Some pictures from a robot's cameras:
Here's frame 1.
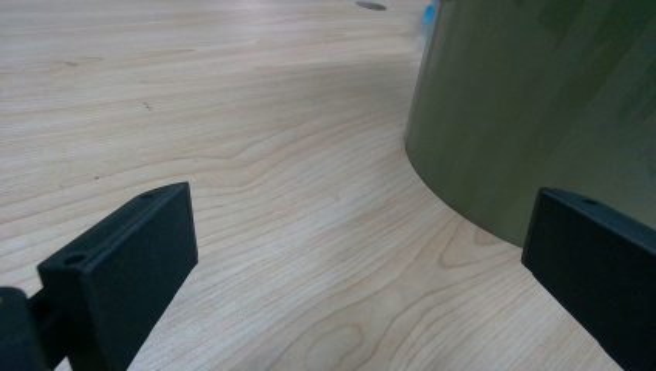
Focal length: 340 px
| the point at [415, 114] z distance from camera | 20.7 cm |
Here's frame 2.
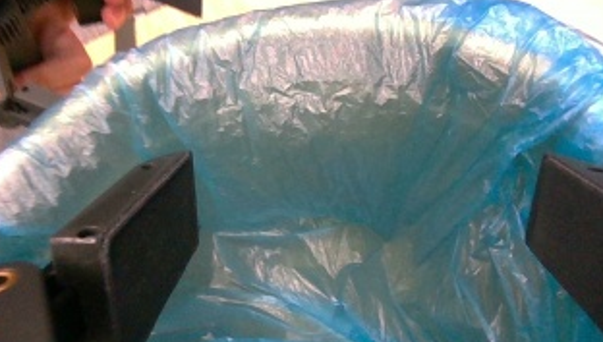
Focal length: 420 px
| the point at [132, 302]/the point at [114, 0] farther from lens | The point at [114, 0] |
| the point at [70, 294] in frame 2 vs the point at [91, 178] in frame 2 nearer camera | The point at [70, 294] in frame 2 |
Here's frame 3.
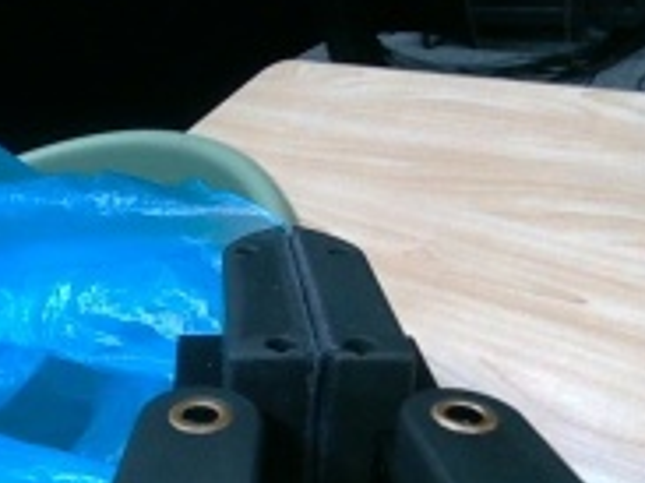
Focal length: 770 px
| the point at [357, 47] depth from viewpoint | 173.1 cm |
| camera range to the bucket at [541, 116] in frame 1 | 13.9 cm |
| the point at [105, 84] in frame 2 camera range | 13.8 cm |
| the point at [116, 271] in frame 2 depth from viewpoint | 6.8 cm |
